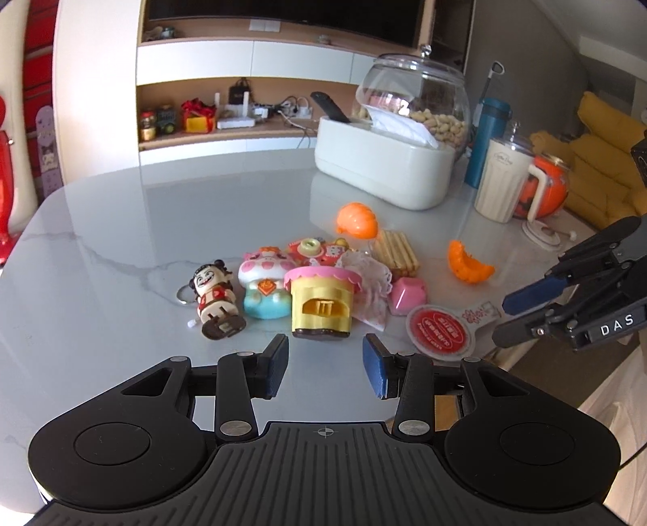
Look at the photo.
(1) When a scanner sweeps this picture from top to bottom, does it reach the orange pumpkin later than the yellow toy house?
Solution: no
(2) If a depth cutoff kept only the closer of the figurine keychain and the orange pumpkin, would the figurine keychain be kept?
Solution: yes
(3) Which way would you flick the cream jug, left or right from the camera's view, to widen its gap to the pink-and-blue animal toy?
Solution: right
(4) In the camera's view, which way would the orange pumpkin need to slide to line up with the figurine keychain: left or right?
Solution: left
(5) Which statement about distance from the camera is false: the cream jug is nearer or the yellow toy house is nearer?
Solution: the cream jug is nearer
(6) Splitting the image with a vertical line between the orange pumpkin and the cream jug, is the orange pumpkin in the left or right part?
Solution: left
